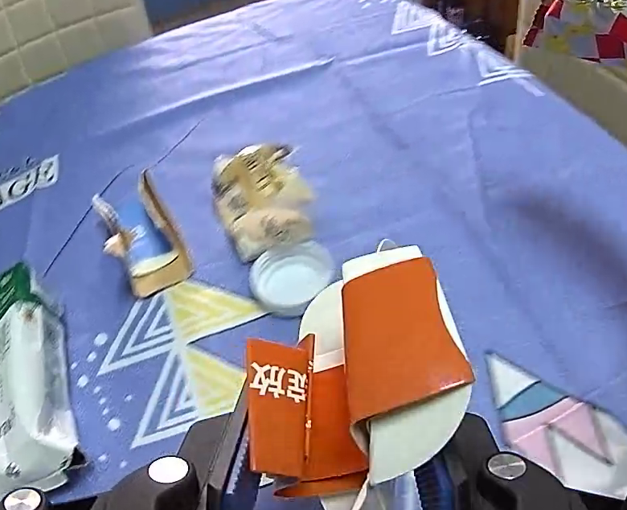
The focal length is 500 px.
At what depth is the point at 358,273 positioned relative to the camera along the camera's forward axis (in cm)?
10.4

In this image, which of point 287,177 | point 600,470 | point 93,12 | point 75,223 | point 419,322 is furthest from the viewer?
point 93,12

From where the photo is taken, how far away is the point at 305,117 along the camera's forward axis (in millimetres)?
347

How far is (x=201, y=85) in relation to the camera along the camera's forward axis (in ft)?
1.33

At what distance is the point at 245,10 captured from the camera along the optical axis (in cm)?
51.9

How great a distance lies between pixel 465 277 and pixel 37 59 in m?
0.68

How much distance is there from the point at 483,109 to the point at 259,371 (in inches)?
11.61

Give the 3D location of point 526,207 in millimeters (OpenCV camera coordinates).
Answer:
(120, -27, 261)

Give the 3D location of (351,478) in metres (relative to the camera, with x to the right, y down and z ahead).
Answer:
(0.007, 0.043, 0.088)

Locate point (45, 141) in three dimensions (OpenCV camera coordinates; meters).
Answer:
(-0.247, -0.103, 0.398)

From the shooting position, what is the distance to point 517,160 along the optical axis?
288mm

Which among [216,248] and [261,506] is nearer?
[261,506]

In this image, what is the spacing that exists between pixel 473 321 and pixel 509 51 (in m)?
1.75

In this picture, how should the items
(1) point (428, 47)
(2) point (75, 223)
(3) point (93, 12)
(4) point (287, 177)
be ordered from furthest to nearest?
(3) point (93, 12) > (1) point (428, 47) > (2) point (75, 223) > (4) point (287, 177)

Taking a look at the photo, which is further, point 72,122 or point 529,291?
point 72,122

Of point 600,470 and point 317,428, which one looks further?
point 600,470

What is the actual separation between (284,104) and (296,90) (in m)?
0.02

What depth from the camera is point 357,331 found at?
0.10 meters

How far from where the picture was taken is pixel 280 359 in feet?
0.33

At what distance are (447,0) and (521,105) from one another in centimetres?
176.0

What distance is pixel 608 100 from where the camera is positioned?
46.1 cm

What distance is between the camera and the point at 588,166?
0.28 metres

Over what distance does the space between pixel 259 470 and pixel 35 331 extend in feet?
0.59
